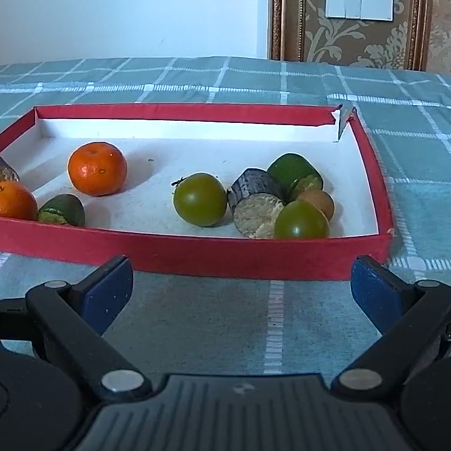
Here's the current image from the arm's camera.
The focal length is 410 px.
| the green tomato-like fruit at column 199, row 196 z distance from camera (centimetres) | 25.4 |
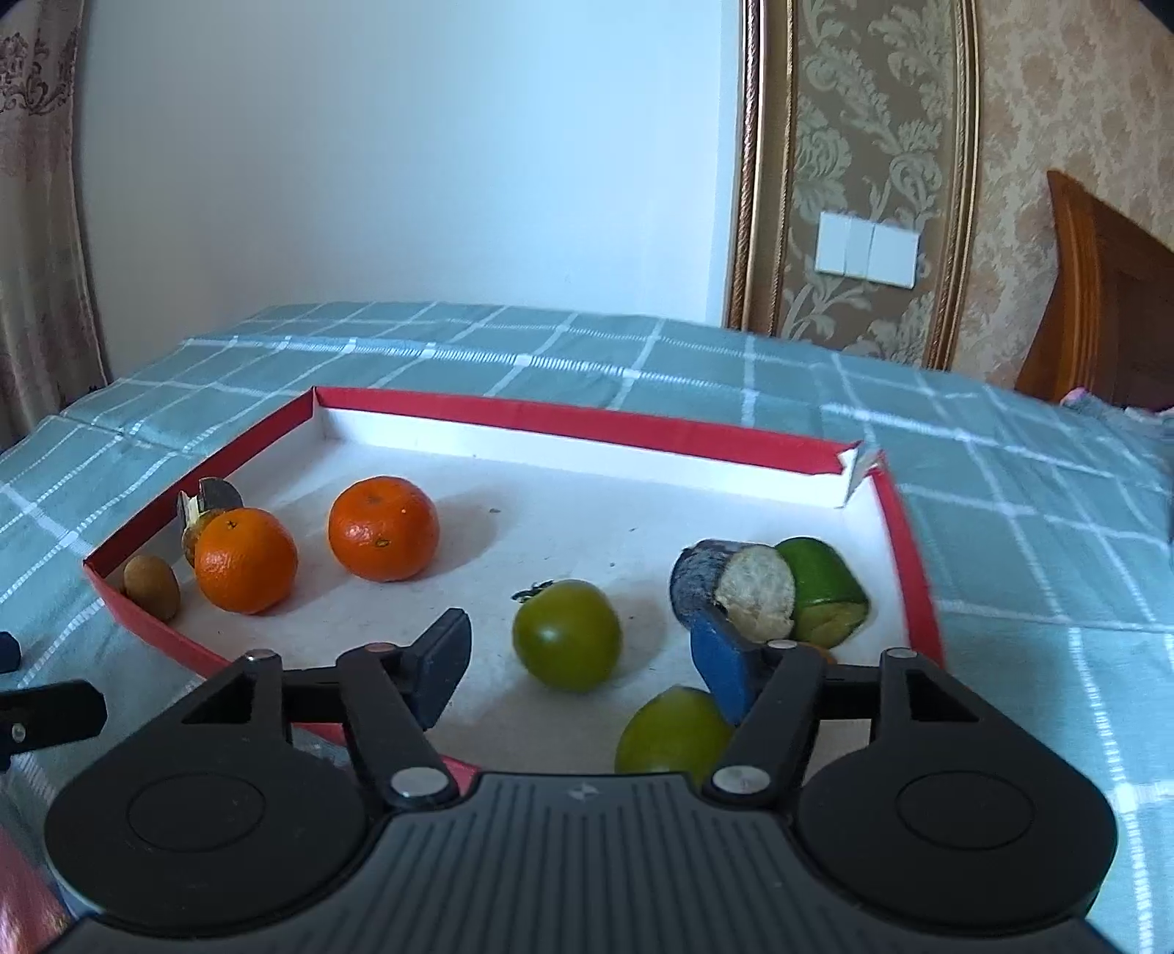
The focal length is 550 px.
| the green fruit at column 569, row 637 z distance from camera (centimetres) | 15.8 |
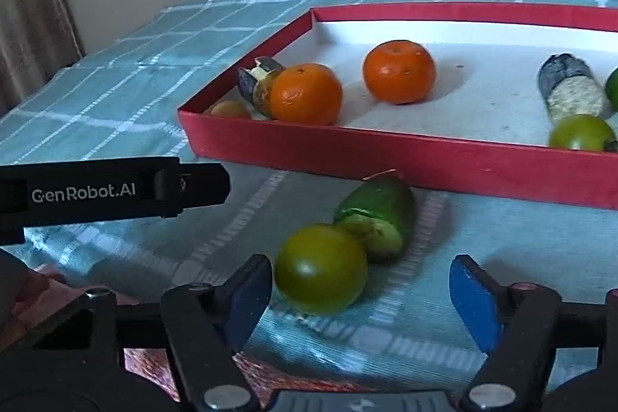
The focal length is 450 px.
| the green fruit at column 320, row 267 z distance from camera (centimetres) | 14.2 |
